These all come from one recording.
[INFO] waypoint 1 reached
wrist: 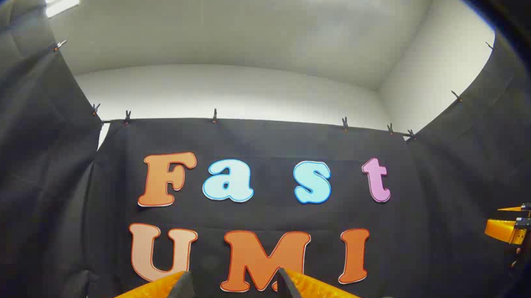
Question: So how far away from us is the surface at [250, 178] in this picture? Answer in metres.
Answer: 0.931

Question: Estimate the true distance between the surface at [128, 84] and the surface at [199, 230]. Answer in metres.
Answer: 2.472

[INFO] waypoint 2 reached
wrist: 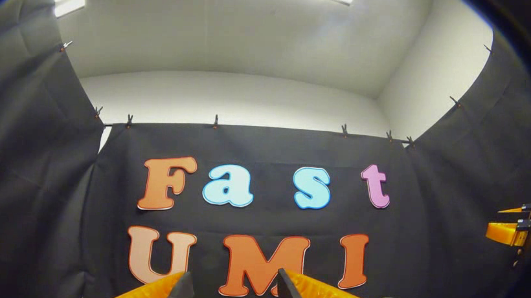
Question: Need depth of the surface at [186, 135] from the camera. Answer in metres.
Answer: 1.105

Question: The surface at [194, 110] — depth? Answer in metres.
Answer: 2.104

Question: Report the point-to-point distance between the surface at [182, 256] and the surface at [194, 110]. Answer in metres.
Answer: 1.772

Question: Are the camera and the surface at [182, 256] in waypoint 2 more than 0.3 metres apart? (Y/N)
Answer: Y

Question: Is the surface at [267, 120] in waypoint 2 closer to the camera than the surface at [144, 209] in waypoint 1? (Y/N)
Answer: N

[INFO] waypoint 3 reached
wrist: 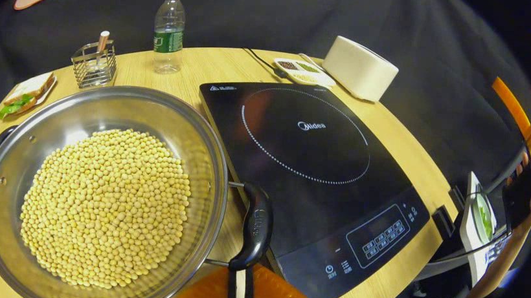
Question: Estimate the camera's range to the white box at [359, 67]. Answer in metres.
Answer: 0.503

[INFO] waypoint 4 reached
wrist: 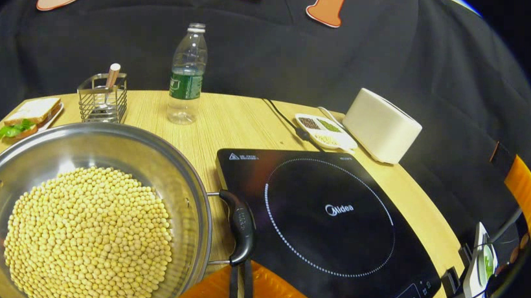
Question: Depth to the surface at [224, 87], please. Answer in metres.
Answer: 0.600

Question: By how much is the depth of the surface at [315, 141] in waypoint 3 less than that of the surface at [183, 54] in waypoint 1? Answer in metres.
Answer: 2.125

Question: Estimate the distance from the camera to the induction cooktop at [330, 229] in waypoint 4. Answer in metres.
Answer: 0.193

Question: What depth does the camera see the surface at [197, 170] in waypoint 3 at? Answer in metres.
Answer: 0.188

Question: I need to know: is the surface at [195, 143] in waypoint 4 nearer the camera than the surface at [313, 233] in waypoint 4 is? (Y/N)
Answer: N

